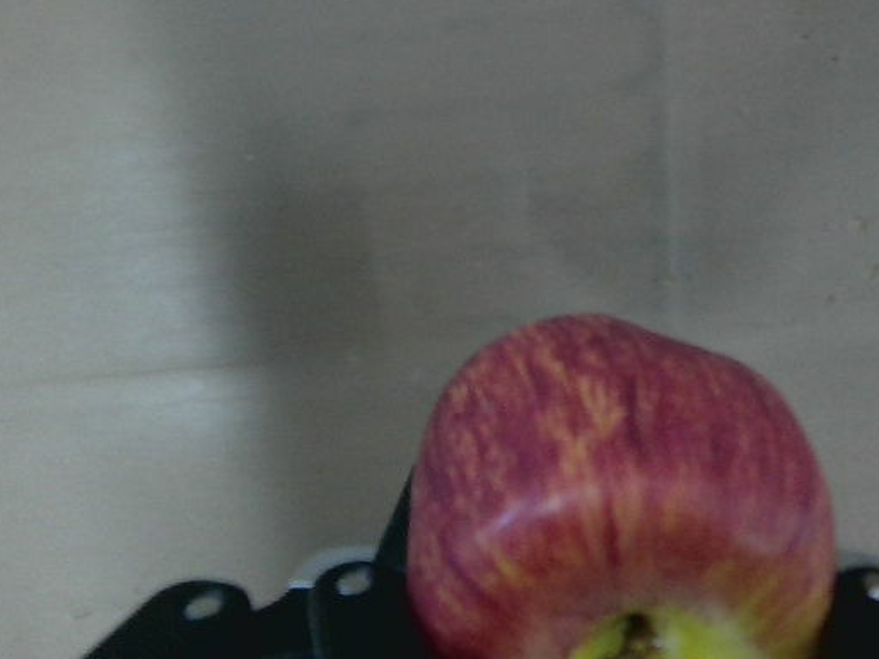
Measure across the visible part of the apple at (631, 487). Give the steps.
True size ≈ 6.0 cm
Endpoints: (412, 487), (825, 487)
Size in the image = 825 - 412 = 413 px
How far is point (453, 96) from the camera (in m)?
0.201
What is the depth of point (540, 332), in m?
0.127
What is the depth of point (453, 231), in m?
0.209
